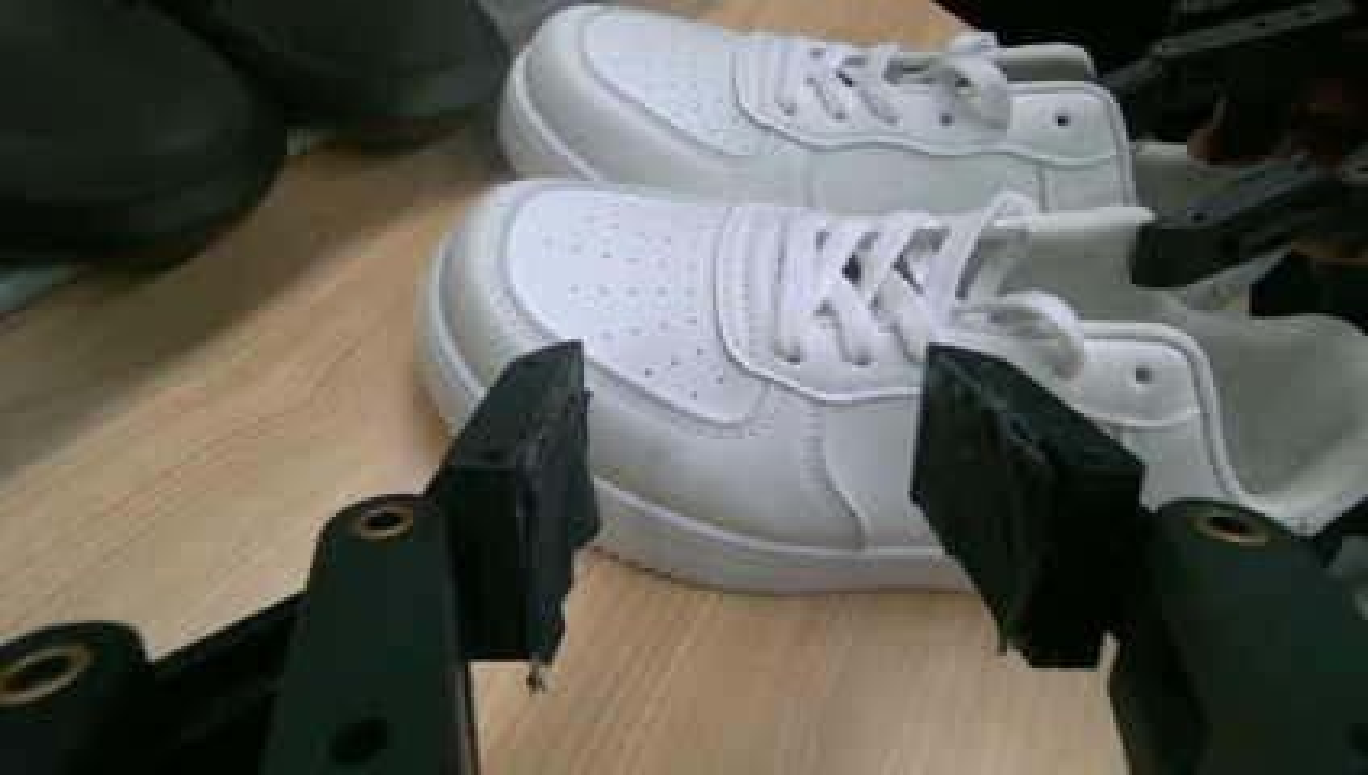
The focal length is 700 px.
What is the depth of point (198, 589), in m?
0.16
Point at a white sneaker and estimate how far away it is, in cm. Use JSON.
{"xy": [753, 314], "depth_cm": 17.3}
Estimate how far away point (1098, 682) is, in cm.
22.9
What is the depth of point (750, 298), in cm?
17.5
